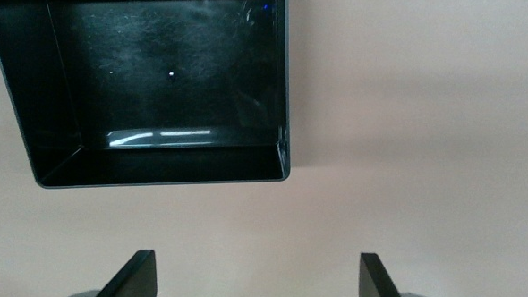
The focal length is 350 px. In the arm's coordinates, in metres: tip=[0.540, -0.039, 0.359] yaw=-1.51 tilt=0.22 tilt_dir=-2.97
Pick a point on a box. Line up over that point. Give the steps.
Box: pixel (157, 80)
Going straight down, the gripper lands at: (267, 98)
Offset right in the image ≈ -0.154 m
Offset up in the image ≈ 0.028 m
Image right, in the arm's axes = (cos(yaw), sin(yaw)) = (cos(-1.51), sin(-1.51)) = (0.061, -0.998)
Image up, in the arm's axes = (-sin(yaw), cos(yaw)) = (0.998, 0.061)
Move = offset right × image right + offset up × image up = -0.154 × (0.061, -0.998) + 0.028 × (0.998, 0.061) = (0.019, 0.155) m
Target = tip + move = (0.540, -0.039) + (0.019, 0.155) = (0.559, 0.116) m
Distance to move = √(0.019² + 0.155²) = 0.156 m
Lined up to begin with (within 0.02 m)? 0.156 ≥ 0.02, so no
